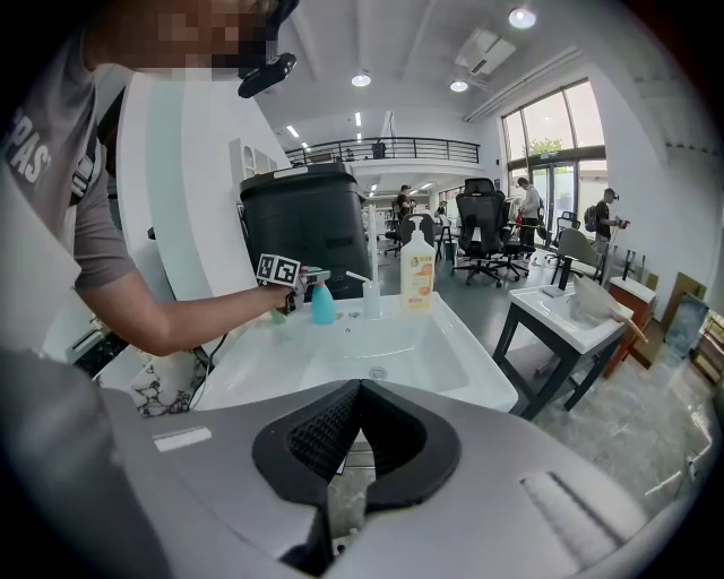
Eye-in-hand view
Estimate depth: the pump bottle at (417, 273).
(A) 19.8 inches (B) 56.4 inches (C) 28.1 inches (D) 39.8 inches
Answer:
A
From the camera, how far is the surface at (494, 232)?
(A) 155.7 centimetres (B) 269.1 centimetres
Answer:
A
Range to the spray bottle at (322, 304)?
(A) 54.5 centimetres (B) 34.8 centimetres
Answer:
A
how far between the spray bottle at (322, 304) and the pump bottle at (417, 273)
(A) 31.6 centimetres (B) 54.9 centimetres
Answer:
A
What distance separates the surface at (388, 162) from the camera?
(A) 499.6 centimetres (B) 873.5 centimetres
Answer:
A
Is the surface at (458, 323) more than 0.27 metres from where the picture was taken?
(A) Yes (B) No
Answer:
A
